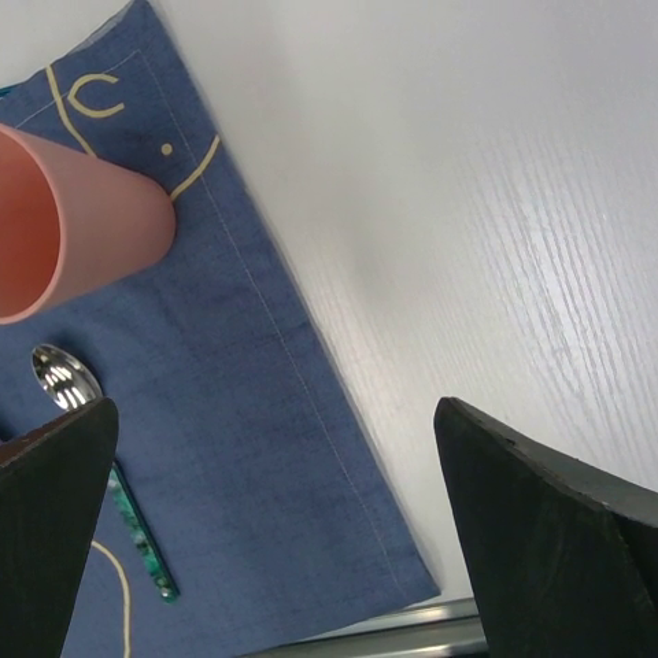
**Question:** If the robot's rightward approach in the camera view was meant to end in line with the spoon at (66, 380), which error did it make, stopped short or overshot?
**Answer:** Overshot

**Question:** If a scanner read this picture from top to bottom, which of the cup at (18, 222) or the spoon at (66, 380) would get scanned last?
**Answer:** The spoon

